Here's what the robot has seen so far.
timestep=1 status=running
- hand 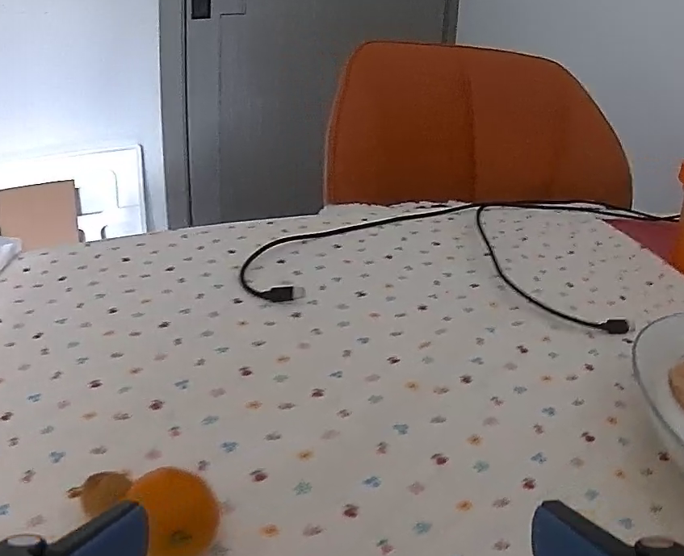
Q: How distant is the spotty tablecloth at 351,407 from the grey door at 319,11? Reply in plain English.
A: Approximately 1.57 m.
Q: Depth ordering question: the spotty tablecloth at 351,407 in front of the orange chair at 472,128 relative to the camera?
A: yes
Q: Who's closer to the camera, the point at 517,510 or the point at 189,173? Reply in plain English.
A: It looks like the point at 517,510 is nearer.
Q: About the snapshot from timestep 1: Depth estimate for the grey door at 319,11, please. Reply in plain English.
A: It's 1.64 m away.
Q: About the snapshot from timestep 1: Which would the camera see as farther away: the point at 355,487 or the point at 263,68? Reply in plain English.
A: The point at 263,68 is more distant.
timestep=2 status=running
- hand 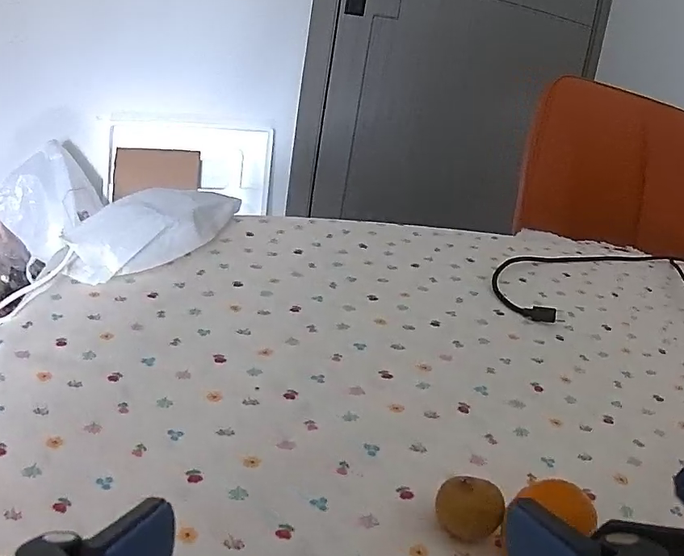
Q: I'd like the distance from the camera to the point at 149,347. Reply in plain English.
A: It's roughly 0.31 m from the lens.
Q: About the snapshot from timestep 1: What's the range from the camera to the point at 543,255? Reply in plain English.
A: Somewhere near 0.53 m.
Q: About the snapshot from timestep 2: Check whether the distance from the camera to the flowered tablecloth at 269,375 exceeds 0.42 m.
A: no
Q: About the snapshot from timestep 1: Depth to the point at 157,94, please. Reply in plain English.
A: 1.61 m from the camera.
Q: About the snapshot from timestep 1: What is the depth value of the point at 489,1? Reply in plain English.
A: 1.59 m.
